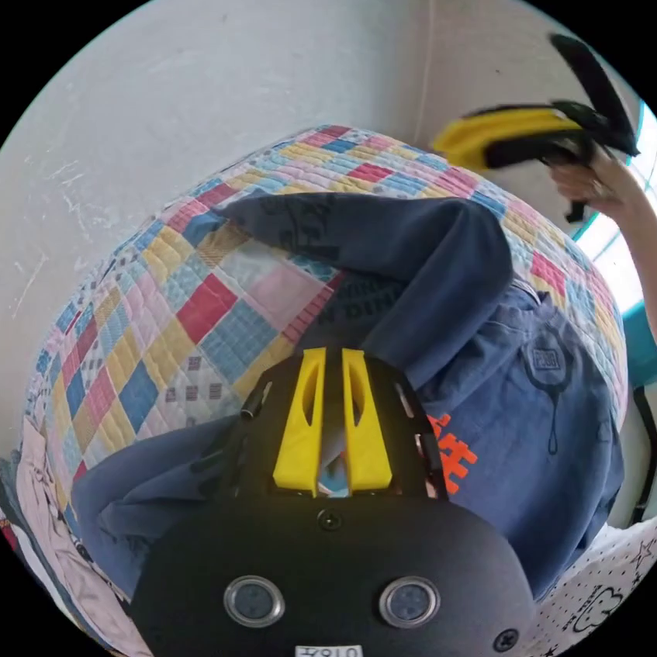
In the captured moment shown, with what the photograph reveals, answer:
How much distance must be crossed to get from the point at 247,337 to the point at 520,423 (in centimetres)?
26.2

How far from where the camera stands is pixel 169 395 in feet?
0.59

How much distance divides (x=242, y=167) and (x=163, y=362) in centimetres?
39.1

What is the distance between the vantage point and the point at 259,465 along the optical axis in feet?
0.20

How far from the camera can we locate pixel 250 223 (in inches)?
9.79

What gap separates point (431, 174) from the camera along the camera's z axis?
304mm

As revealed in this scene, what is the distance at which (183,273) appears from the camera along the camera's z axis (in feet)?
0.81

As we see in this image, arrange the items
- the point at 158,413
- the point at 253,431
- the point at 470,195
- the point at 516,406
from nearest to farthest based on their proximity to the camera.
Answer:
the point at 253,431 < the point at 516,406 < the point at 158,413 < the point at 470,195

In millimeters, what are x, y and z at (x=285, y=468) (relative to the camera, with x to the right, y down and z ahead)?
(-14, 44, 60)

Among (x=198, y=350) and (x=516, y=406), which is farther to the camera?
(x=198, y=350)

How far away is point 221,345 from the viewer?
19.8 centimetres

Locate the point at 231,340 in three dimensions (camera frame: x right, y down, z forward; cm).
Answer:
(-9.4, 1.1, 19.9)

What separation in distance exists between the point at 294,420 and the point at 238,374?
127mm

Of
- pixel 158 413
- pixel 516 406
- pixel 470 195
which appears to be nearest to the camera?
pixel 516 406

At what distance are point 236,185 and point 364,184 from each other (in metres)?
0.22

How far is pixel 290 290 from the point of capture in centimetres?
21.6

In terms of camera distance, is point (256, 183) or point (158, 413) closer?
point (158, 413)

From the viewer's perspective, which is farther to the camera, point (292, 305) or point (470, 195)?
point (470, 195)

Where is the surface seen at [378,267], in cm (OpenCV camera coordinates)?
(4.6, -5.8, 20.0)

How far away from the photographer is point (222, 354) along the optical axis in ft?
0.64

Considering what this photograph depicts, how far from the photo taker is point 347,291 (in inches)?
7.97

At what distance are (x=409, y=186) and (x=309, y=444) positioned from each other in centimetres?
36.3

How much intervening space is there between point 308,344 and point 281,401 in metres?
0.10
